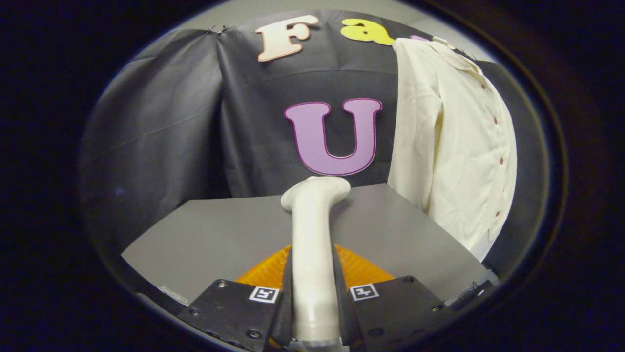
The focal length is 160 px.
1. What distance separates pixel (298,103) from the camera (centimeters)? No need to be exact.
It's roughly 46 centimeters from the lens.
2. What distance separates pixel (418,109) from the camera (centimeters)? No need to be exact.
It's roughly 17 centimeters from the lens.
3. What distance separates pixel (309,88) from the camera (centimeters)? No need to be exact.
It's roughly 44 centimeters from the lens.
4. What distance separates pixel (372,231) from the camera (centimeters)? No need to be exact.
It's roughly 19 centimeters from the lens.
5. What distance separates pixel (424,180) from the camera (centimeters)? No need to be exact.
It's roughly 20 centimeters from the lens.
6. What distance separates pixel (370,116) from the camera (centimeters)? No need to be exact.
It's roughly 44 centimeters from the lens.
